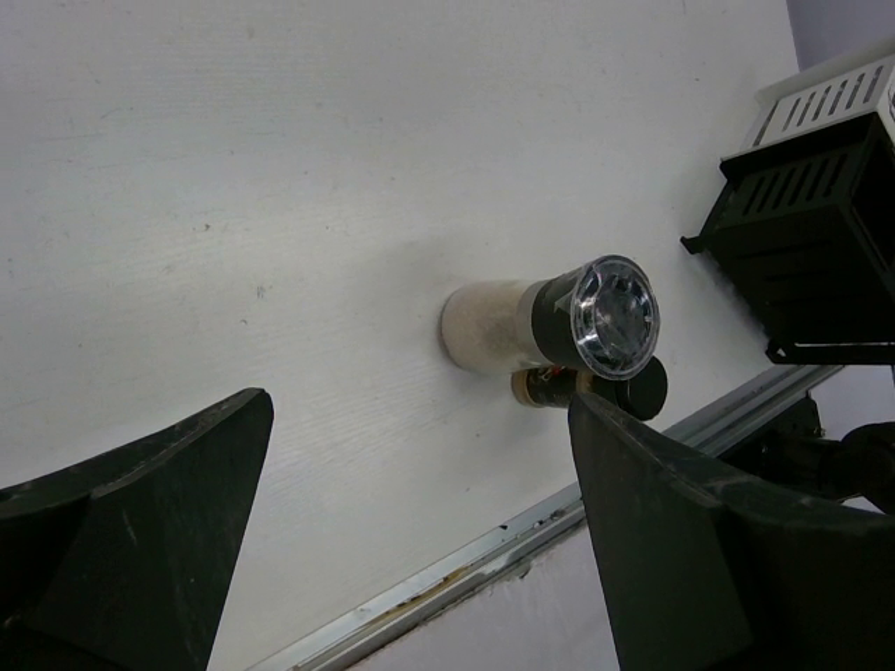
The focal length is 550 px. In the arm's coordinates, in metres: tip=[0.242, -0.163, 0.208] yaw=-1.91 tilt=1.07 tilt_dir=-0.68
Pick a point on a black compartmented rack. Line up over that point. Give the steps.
Black compartmented rack: at (800, 227)
Where the gripper would land: (255, 394)
Error right in the picture: about 0.380 m
Error up in the picture: about 0.128 m
Picture right, in the arm's axes = (cos(yaw), sin(yaw)) = (cos(-1.91), sin(-1.91)) = (-0.333, -0.943)
Picture up, in the arm's axes = (-sin(yaw), cos(yaw)) = (0.943, -0.333)
Move = error right * picture right + error up * picture up = 0.380 * (-0.333, -0.943) + 0.128 * (0.943, -0.333) = (-0.006, -0.401) m
New position = tip + move = (0.242, -0.163) + (-0.006, -0.401) = (0.236, -0.564) m
Distance to move = sqrt((-0.006)^2 + (-0.401)^2) = 0.401 m
Already lined up (within 0.02 m)? 0.401 >= 0.02, so no
